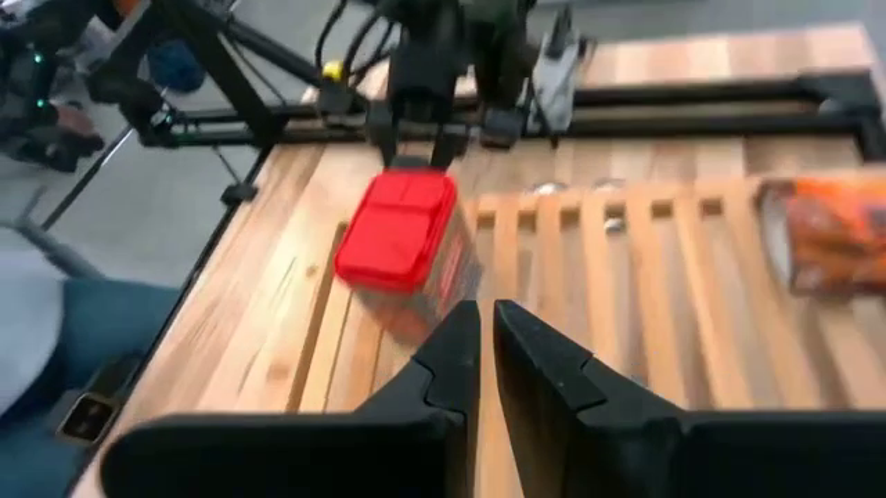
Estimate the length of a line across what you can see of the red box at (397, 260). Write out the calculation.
Actual span ≈ 6.3 cm
Edges: (359, 296), (457, 207)
Span in pixels = √((457 − 359)² + (296 − 207)²) = 132 px
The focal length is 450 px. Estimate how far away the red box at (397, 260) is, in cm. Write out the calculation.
Depth = focal length × actual span / span in pixels = 450 × 6.3 / 132 = 21.5 cm
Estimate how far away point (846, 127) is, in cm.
44.2
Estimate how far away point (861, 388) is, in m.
0.197
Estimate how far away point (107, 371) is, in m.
0.494
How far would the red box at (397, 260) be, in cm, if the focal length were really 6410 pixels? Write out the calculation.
Depth = focal length × actual span / span in pixels = 6410 × 6.3 / 132 = 305.9 cm
